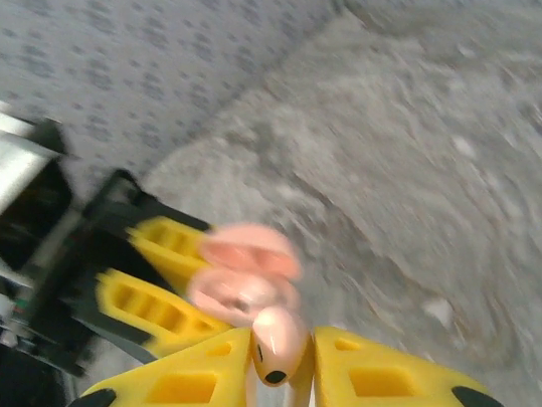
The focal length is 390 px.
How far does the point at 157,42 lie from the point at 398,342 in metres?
0.602

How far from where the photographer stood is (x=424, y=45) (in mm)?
545

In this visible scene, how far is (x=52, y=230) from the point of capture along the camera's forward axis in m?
0.177

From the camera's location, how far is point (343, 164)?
0.455 m

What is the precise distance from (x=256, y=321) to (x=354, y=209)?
0.325 metres

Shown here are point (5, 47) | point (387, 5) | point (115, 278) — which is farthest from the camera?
point (387, 5)

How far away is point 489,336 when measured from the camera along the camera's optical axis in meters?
0.262

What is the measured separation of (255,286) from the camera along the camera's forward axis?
16.2 centimetres

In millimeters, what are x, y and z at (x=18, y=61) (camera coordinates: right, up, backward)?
(-369, 208, -574)

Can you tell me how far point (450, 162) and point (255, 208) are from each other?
0.729 ft

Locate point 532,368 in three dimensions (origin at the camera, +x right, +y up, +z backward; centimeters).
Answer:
(16.2, -10.2, -23.9)

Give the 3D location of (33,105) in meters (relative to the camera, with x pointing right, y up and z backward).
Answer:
(-0.364, 0.151, -0.603)

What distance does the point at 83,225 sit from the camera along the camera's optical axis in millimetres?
200

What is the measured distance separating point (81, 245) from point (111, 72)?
537mm

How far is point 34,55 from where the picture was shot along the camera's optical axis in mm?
581

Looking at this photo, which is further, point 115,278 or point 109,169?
point 109,169

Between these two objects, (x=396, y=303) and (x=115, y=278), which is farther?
(x=396, y=303)

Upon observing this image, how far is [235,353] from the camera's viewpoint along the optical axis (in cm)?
7.8

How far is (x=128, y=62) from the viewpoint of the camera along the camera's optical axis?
2.133 feet

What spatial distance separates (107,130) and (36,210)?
561mm

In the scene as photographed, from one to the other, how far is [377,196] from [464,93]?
16.7 centimetres

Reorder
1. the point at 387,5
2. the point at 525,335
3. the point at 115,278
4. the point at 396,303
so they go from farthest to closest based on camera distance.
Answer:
the point at 387,5 → the point at 396,303 → the point at 525,335 → the point at 115,278
